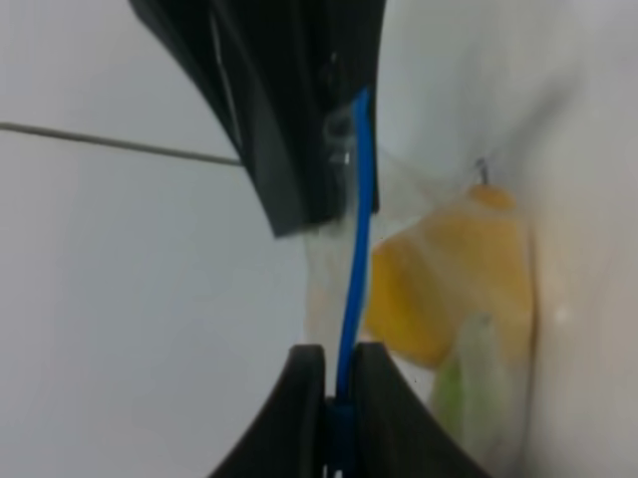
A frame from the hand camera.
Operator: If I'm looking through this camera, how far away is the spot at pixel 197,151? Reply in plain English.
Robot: The camera is 19.7 inches from the spot at pixel 197,151.
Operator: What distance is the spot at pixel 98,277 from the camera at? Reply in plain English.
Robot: That's 18.2 inches.
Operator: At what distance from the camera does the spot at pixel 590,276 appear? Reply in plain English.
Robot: The camera is 9.2 inches from the spot at pixel 590,276.
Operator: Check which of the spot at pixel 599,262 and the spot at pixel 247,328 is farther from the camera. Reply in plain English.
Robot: Probably the spot at pixel 247,328.
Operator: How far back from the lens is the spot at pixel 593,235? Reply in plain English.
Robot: Roughly 9.3 inches.
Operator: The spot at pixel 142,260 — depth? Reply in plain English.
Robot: About 18.8 inches.
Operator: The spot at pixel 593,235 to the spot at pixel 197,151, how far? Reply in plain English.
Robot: Estimated: 13.6 inches.
